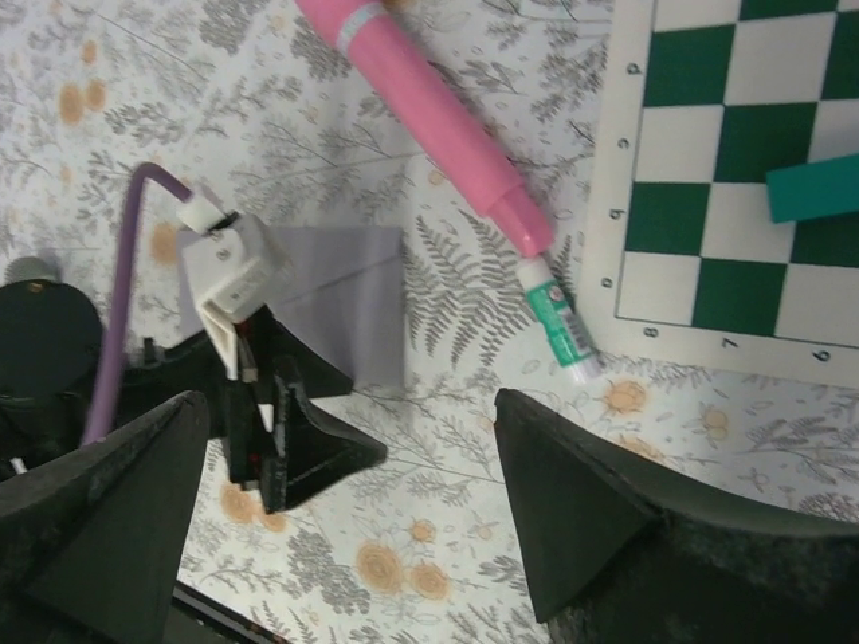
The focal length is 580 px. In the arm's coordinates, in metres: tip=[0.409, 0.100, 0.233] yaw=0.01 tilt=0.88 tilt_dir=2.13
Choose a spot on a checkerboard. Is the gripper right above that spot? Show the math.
Checkerboard: at (756, 86)
Going straight down, the gripper lands at: (555, 309)
Gap right in the image: about 0.085 m
Gap up in the image: about 0.110 m
Image right, in the arm's axes = (cos(yaw), sin(yaw)) = (cos(0.01), sin(0.01)) = (1.000, 0.010)
Image up, in the arm's axes = (-sin(yaw), cos(yaw)) = (-0.010, 1.000)
Move = gap right * image right + gap up * image up = 0.085 * (1.000, 0.010) + 0.110 * (-0.010, 1.000) = (0.084, 0.111) m
New position = tip + move = (0.409, 0.100) + (0.084, 0.111) = (0.493, 0.211) m
Distance to move = sqrt(0.084^2 + 0.111^2) = 0.139 m
Lined up (within 0.02 m)? 0.139 >= 0.02, so no
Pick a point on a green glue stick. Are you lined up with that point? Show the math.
Green glue stick: at (575, 352)
Going straight down, the gripper lands at: (555, 309)
Gap right in the image: about 0.011 m
Gap up in the image: about -0.023 m
Image right, in the arm's axes = (cos(yaw), sin(yaw)) = (cos(0.01), sin(0.01)) = (1.000, 0.010)
Image up, in the arm's axes = (-sin(yaw), cos(yaw)) = (-0.010, 1.000)
Move = gap right * image right + gap up * image up = 0.011 * (1.000, 0.010) + (-0.023) * (-0.010, 1.000) = (0.011, -0.023) m
New position = tip + move = (0.409, 0.100) + (0.011, -0.023) = (0.420, 0.077) m
Distance to move = sqrt(0.011^2 + (-0.023)^2) = 0.025 m
Lined up (within 0.02 m)? 0.025 >= 0.02, so no
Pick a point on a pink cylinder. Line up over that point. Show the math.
Pink cylinder: at (483, 167)
Going straight down, the gripper lands at: (555, 309)
Gap right in the image: about -0.039 m
Gap up in the image: about 0.078 m
Image right, in the arm's axes = (cos(yaw), sin(yaw)) = (cos(0.01), sin(0.01)) = (1.000, 0.010)
Image up, in the arm's axes = (-sin(yaw), cos(yaw)) = (-0.010, 1.000)
Move = gap right * image right + gap up * image up = -0.039 * (1.000, 0.010) + 0.078 * (-0.010, 1.000) = (-0.040, 0.078) m
New position = tip + move = (0.409, 0.100) + (-0.040, 0.078) = (0.369, 0.178) m
Distance to move = sqrt((-0.040)^2 + 0.078^2) = 0.088 m
Lined up before moving (within 0.02 m)? 0.088 >= 0.02, so no
